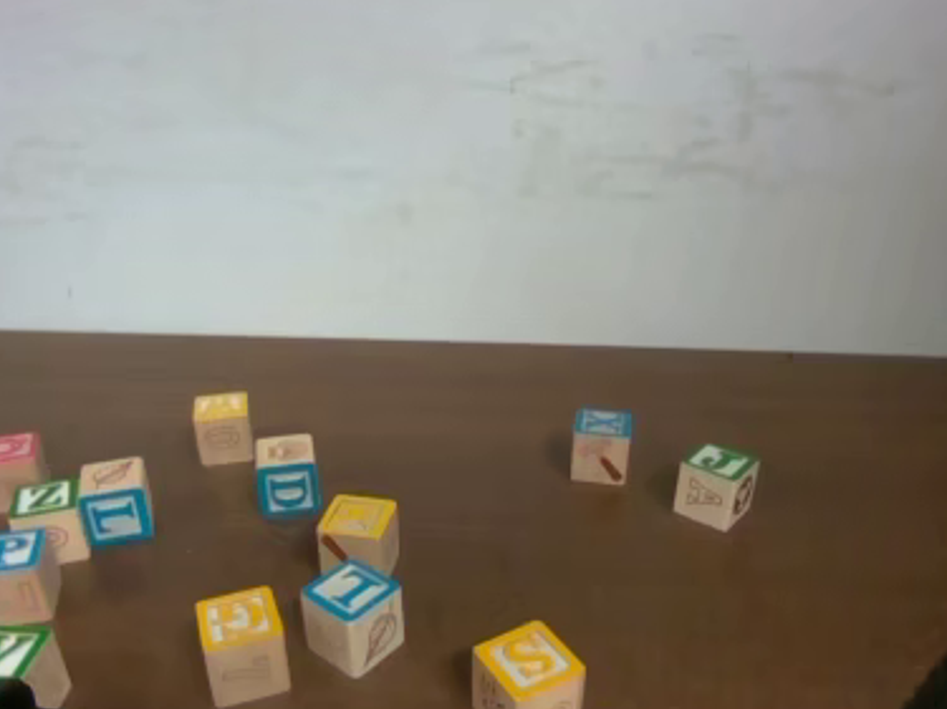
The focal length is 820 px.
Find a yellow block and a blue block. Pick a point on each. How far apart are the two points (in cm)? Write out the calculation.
Yellow block: at (526, 657), depth ≈ 30.3 cm
Blue block: at (289, 483), depth ≈ 43.2 cm
Gap across the image ≈ 12.5 cm
Depth gap = 43.2 - 30.3 = 12.9 cm
Total distance = √(gap across the image² + depth gap²) = √(12.5² + 12.9²) = 18.0 cm
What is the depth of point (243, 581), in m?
0.392
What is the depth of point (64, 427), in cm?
52.8
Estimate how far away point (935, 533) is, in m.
0.422
